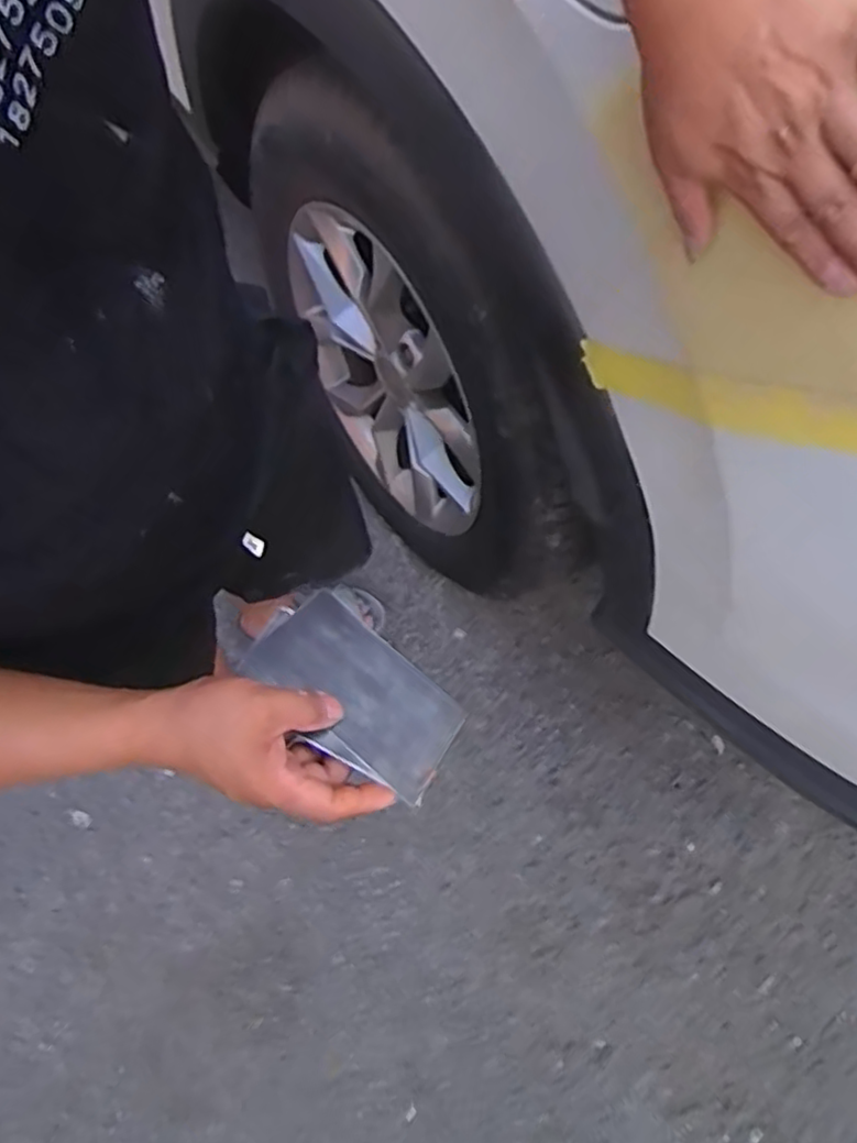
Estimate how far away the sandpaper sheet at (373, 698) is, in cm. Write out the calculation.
Edge pixels: (273, 620), (434, 777)
Real size ≈ 14.5 cm
Size in the image = √((434 − 273)² + (777 − 620)²) = 225 px
Focal length ≈ 730 px
Depth = focal length × real size / size in the image = 730 × 14.5 / 225 = 47.0 cm
